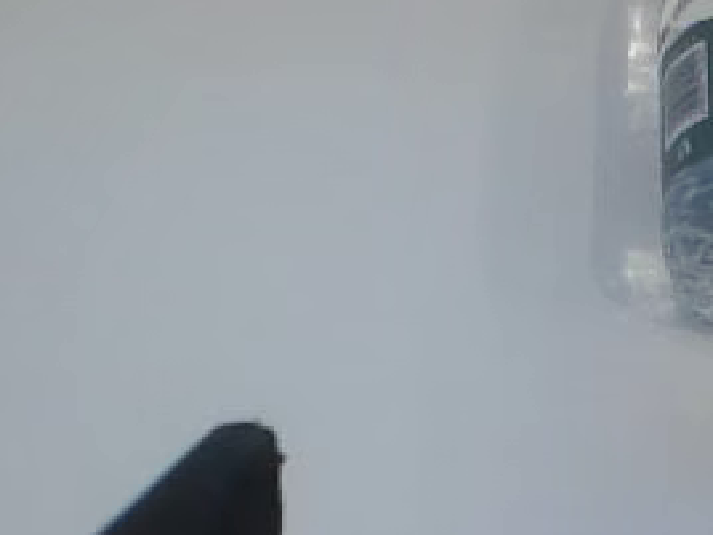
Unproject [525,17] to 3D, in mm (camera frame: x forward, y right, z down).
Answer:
(464, 60, -90)

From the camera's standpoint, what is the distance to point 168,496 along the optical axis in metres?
0.107

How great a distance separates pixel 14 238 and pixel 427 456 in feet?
0.489

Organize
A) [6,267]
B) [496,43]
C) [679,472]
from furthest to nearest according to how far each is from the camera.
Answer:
1. [496,43]
2. [6,267]
3. [679,472]

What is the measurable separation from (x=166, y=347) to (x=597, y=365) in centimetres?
12.7

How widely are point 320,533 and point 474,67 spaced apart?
0.174 meters

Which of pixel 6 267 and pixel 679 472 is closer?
pixel 679 472

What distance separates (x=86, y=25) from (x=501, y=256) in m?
0.176

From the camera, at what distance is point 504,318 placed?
0.394 m

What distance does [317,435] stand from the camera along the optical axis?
1.243 feet

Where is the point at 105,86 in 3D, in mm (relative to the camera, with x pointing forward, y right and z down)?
(459, -84, -62)

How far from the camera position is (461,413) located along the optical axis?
0.378m

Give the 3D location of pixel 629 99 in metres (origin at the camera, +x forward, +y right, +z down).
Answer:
(0.439, 0.093, -0.057)

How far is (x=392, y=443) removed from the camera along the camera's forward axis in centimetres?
37.5

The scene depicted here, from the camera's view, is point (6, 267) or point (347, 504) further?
point (6, 267)

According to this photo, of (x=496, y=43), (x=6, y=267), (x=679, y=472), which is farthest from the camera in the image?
(x=496, y=43)

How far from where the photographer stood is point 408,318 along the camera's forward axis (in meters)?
0.397

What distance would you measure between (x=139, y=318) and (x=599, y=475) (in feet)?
0.473

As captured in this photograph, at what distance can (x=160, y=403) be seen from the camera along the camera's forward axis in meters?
0.389

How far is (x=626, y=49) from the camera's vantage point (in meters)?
0.452

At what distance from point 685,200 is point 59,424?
186mm

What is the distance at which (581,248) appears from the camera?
40.6 cm
